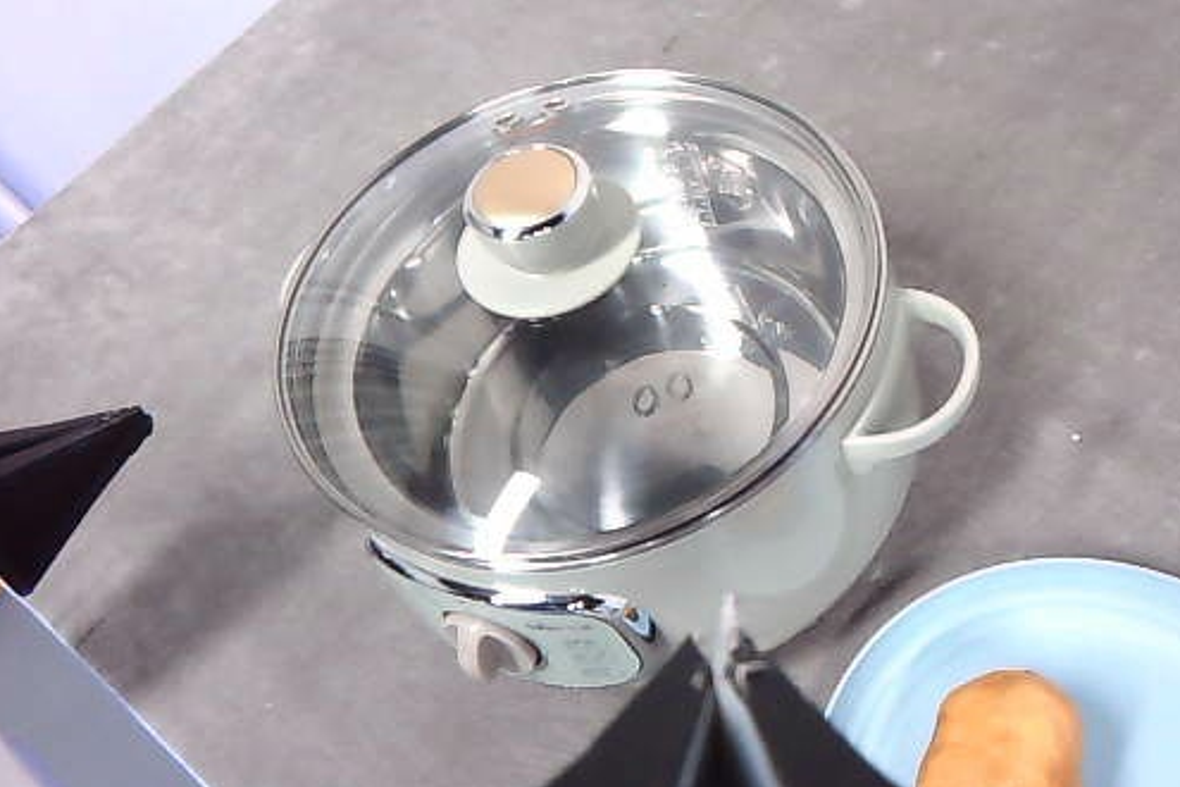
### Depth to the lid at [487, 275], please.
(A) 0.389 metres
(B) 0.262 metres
A

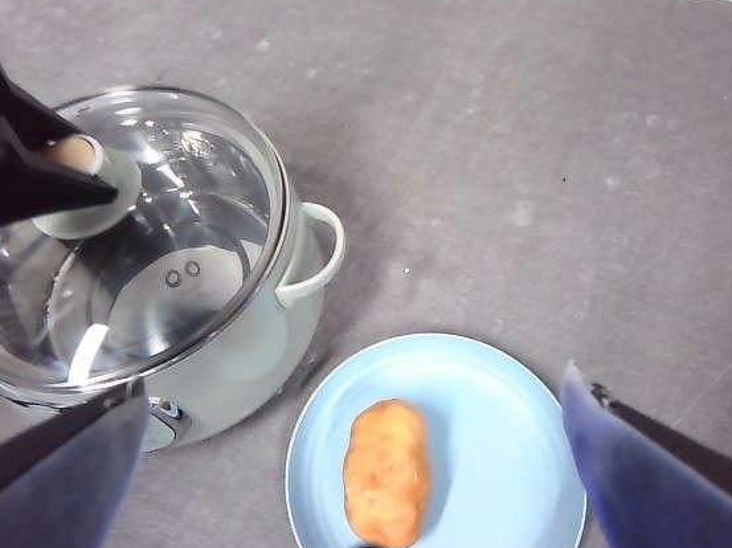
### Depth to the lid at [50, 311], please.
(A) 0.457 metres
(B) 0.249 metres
A

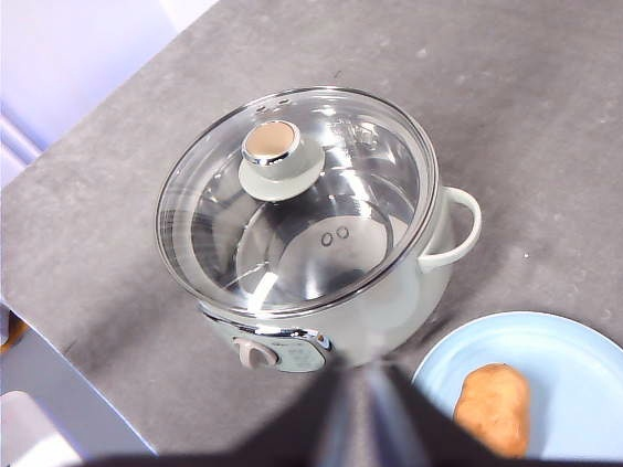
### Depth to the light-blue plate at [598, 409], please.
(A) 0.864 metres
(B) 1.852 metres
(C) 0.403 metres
C

